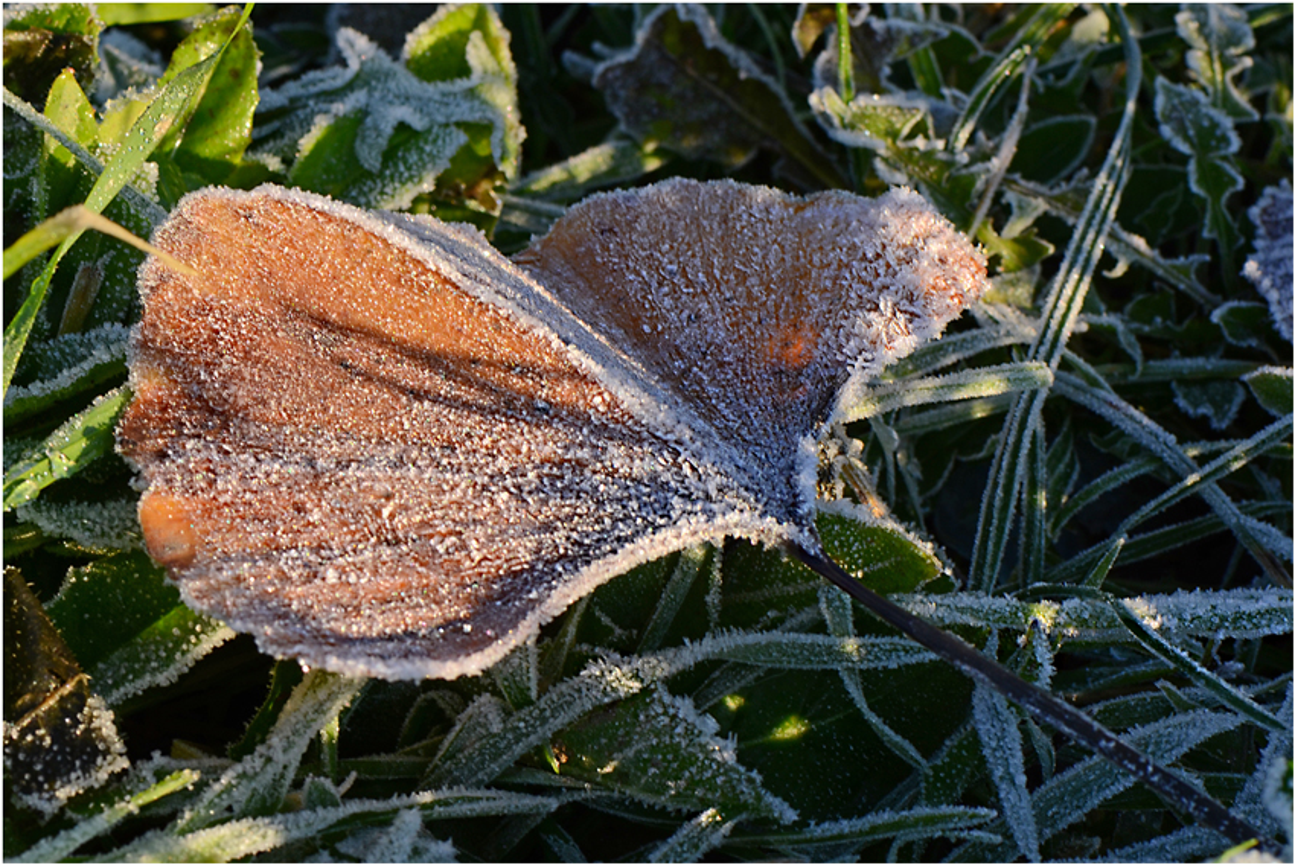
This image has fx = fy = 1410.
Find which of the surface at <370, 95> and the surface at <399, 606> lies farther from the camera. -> the surface at <370, 95>
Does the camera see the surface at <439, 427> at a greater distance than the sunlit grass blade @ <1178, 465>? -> no
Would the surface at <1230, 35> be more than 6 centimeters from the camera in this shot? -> yes
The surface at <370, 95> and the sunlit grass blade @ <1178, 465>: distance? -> 7.1 centimeters
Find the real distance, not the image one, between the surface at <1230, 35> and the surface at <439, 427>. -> 8.5 centimeters
